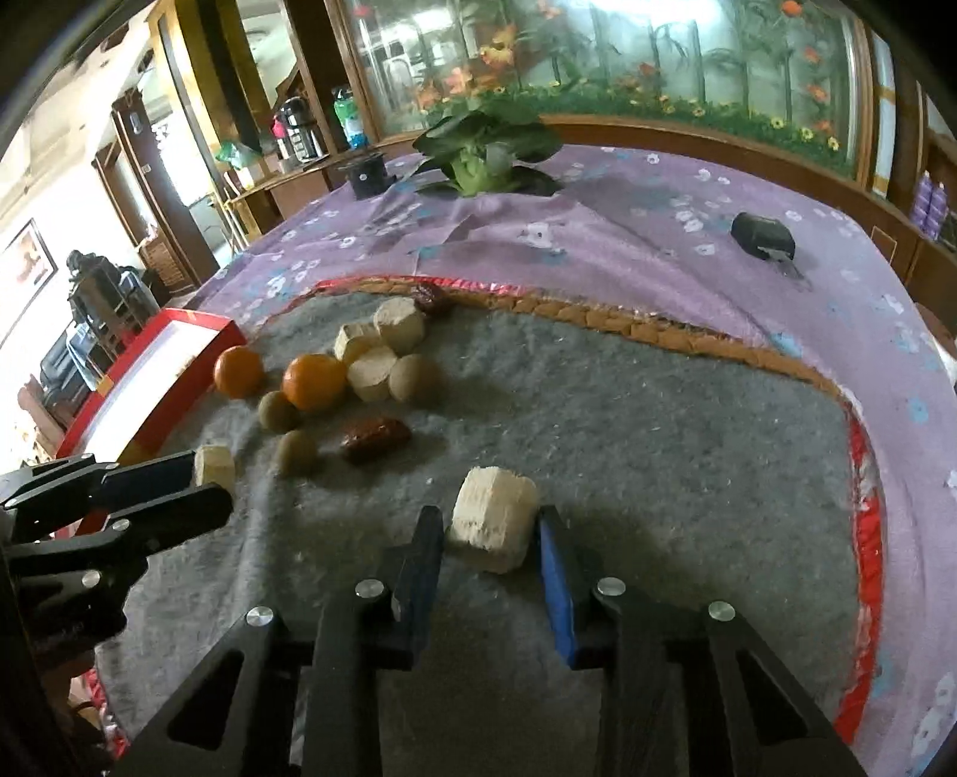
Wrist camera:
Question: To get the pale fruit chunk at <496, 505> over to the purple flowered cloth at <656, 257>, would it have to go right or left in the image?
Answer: Right

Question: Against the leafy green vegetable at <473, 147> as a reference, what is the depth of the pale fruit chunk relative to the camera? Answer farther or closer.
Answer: Closer

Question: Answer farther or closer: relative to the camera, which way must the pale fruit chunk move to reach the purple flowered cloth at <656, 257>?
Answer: Farther

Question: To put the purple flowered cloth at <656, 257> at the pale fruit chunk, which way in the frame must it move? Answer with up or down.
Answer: Down

